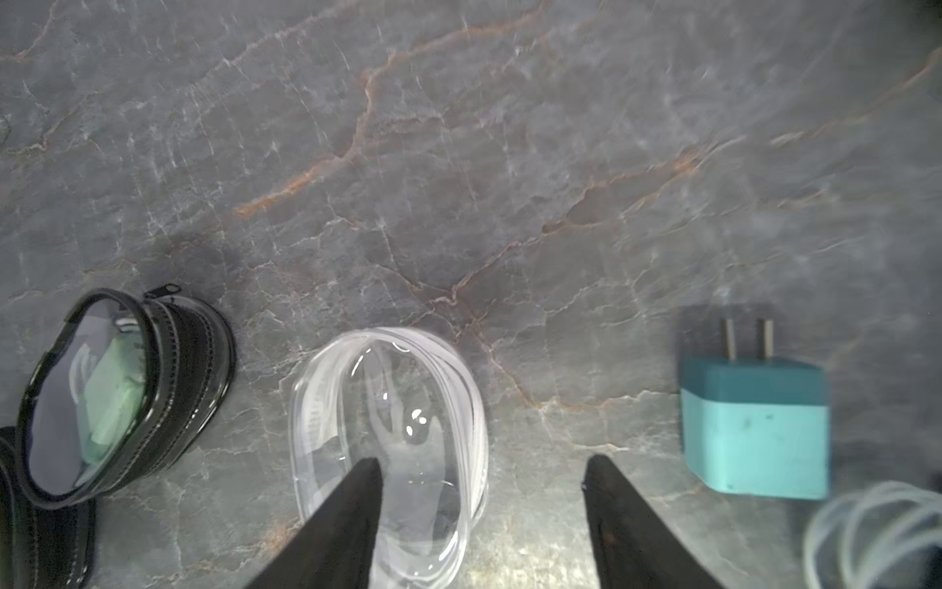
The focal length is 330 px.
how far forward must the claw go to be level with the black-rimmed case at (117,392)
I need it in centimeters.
Around 5.5 centimeters forward.
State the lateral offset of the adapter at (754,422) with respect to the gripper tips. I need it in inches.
Probably 4.1 inches to the right.
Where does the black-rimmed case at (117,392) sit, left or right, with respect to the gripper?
Hmm, left.
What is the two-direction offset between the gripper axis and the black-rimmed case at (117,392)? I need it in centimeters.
The gripper should go 16.6 centimeters to the left and 2.1 centimeters down.
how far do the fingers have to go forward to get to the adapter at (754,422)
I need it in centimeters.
Estimated 2.6 centimeters.
